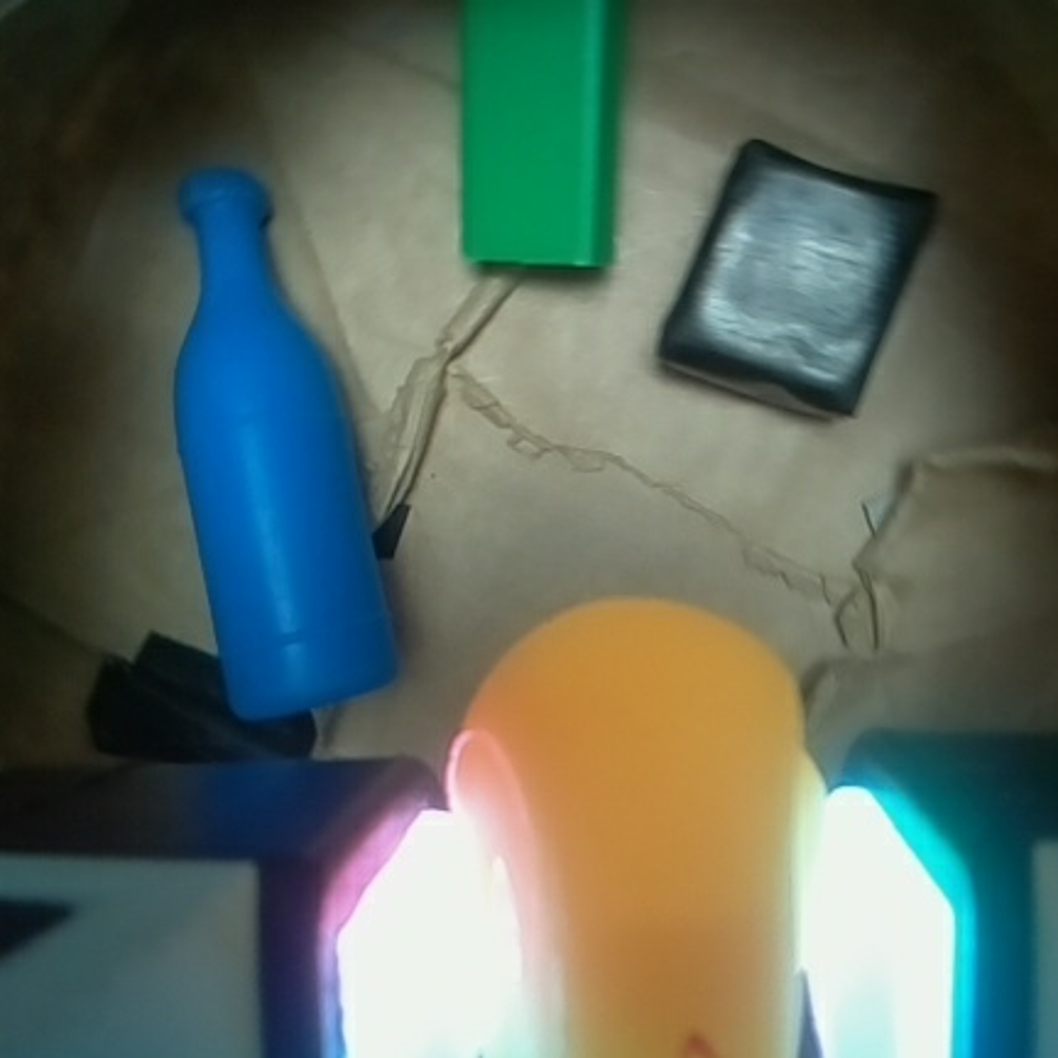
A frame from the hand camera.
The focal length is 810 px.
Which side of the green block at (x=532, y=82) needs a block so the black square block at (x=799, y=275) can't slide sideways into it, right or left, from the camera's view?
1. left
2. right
2.
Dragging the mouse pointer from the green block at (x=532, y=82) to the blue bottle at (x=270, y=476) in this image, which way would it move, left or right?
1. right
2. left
2.
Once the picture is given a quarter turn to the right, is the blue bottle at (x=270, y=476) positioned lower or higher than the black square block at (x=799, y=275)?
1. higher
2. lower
1.
